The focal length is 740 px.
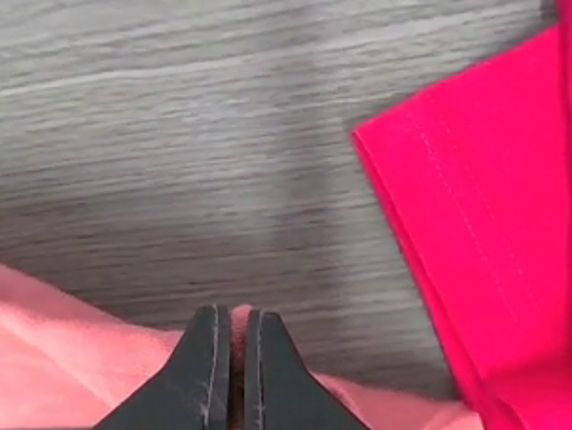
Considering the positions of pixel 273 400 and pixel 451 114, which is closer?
pixel 273 400

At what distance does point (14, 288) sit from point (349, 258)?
0.097 metres

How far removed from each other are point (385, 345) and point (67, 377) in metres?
0.093

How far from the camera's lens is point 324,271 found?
0.660ft

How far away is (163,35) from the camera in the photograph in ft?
0.656

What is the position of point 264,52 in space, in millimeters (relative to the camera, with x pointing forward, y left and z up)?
(196, 6, 43)

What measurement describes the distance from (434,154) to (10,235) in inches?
4.86

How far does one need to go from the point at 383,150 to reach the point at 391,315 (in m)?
0.044

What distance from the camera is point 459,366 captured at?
0.194 metres

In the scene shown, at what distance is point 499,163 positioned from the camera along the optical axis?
0.184 m

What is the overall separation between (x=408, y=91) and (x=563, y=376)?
3.15 inches

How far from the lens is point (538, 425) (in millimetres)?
175

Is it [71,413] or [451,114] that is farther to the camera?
[71,413]

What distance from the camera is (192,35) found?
199mm

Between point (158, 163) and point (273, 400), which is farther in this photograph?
point (158, 163)

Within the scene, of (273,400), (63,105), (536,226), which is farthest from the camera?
(63,105)

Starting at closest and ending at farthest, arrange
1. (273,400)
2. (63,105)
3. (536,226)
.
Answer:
1. (273,400)
2. (536,226)
3. (63,105)

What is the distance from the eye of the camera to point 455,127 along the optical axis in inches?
7.29

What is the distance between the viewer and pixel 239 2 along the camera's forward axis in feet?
0.641

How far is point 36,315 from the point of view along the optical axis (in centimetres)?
20.7

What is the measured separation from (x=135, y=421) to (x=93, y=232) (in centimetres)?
13.2

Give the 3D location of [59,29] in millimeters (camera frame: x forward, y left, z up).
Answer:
(205, 63, 51)

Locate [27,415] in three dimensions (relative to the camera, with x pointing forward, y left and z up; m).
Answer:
(0.218, 0.078, -0.060)
